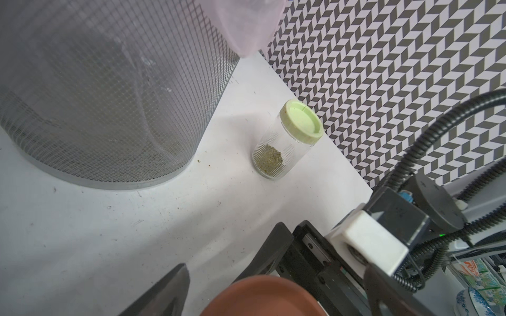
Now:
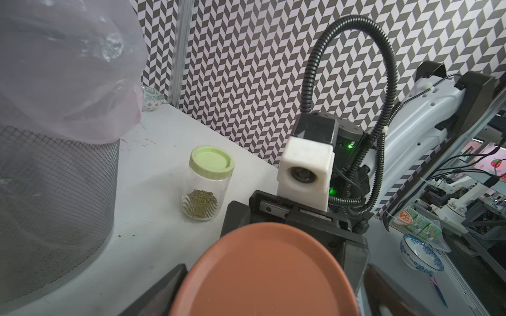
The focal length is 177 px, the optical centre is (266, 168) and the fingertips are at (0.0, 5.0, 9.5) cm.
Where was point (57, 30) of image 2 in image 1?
out of view
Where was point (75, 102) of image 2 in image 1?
out of view
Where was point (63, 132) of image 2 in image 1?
[222, 19]
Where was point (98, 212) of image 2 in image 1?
[198, 130]
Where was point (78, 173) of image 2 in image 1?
[201, 82]
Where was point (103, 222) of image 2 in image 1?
[196, 143]
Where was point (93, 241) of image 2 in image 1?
[183, 158]
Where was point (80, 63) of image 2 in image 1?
out of view
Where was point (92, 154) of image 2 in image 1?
[220, 64]
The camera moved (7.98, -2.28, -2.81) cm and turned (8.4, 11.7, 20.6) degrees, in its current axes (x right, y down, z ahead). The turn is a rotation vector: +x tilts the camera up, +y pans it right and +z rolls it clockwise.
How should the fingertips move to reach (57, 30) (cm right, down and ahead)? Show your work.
Match in image 1: out of view, so can't triangulate
Depth by eye ≈ 9.8 cm
Right of the camera ≈ -11.6 cm
Down from the camera ≈ -7.1 cm
Offset = (right, down, depth) − fingertips = (-11.6, -7.1, 9.8) − (0.0, 5.0, 9.5) = (-11.6, -12.1, 0.3) cm
Would the fingertips close on that exact spot? no
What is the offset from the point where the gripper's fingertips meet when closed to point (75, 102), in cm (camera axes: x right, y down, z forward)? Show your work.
Match in image 1: out of view, so can't triangulate
Depth by eye ≈ 12.0 cm
Right of the camera ≈ -13.0 cm
Down from the camera ≈ -4.2 cm
Offset = (right, down, depth) − fingertips = (-13.0, -4.2, 12.0) − (0.0, 5.0, 9.5) = (-13.0, -9.2, 2.5) cm
Would the fingertips close on that exact spot? no
